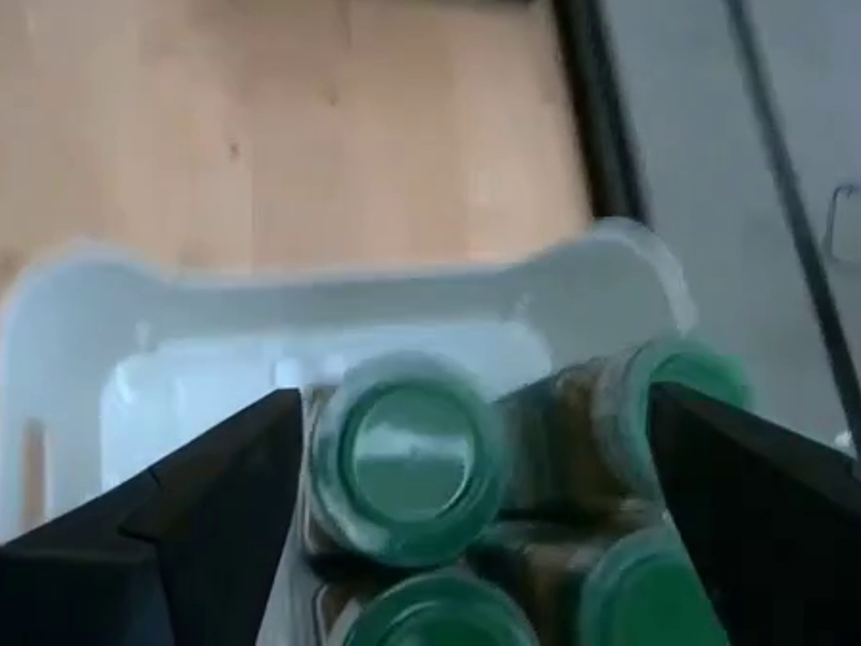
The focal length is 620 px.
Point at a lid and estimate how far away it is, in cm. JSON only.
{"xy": [440, 608], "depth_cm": 12.8}
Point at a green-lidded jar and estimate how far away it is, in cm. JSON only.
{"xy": [407, 447], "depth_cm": 13.7}
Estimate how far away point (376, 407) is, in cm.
13.8
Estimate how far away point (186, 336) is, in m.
0.23
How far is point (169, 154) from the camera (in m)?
0.26
